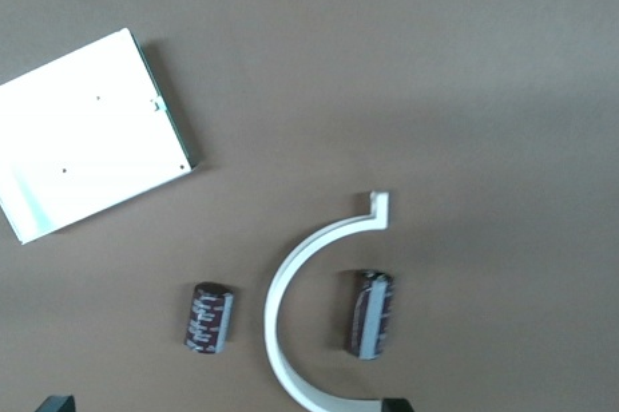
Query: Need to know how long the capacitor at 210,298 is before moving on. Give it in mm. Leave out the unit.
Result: 50
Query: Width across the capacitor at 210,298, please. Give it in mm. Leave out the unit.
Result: 29
